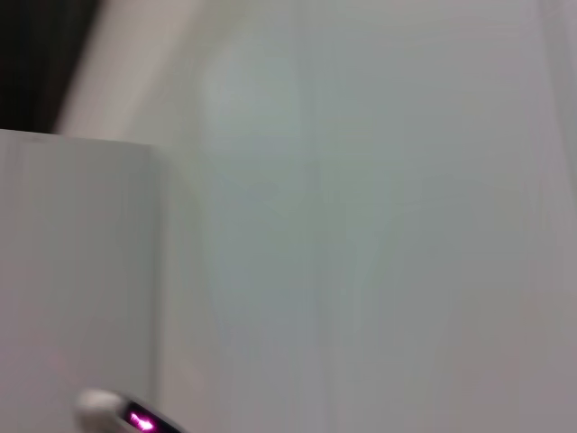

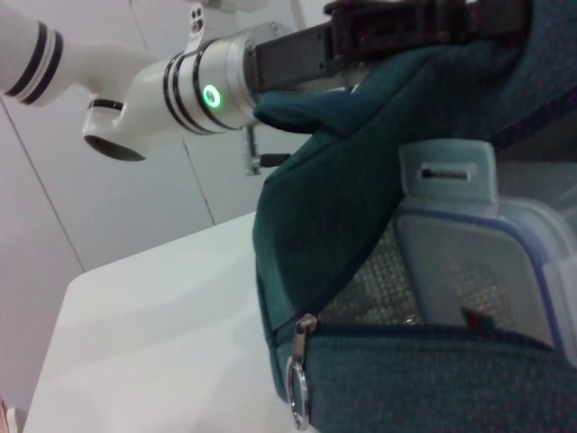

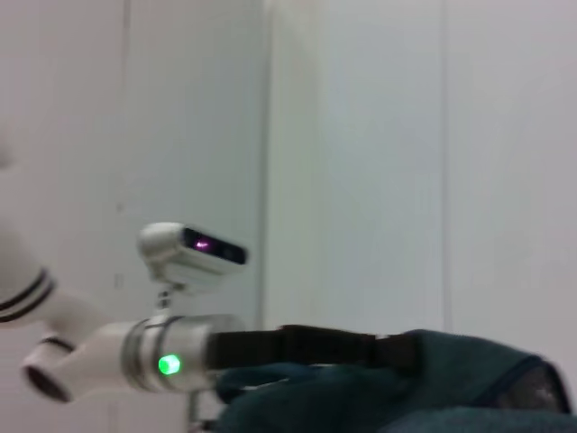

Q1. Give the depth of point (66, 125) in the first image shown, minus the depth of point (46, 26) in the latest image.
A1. 60.5 inches

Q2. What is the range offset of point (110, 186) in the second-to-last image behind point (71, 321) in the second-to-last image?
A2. 33.0 inches

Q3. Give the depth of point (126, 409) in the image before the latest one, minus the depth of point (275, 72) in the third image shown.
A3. -39.7 inches

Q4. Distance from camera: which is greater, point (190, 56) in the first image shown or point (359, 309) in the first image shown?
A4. point (190, 56) in the first image shown

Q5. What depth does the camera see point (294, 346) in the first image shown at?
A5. 32.3 inches

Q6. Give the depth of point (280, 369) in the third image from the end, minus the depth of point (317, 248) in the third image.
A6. -10.1 inches

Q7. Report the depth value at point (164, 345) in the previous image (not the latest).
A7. 19.4 inches

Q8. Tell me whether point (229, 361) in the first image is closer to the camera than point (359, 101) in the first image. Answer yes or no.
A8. no

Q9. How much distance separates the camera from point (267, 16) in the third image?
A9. 58.6 inches

